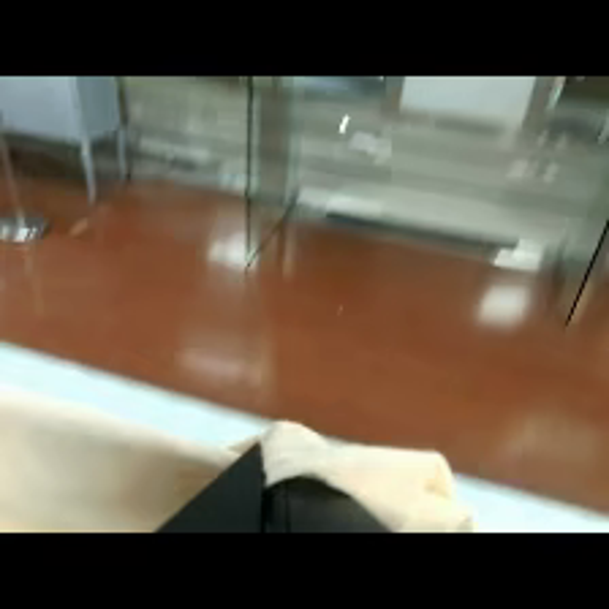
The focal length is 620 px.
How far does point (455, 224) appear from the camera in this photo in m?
2.243

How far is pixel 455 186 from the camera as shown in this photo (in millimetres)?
2164

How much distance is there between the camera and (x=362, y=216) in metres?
2.357

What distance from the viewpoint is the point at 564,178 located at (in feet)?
6.589

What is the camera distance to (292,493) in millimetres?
156

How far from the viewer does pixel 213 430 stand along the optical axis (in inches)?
37.80

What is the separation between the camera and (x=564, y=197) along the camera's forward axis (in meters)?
2.044

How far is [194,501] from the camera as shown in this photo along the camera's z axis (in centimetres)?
14.7

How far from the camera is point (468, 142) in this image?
205.5cm
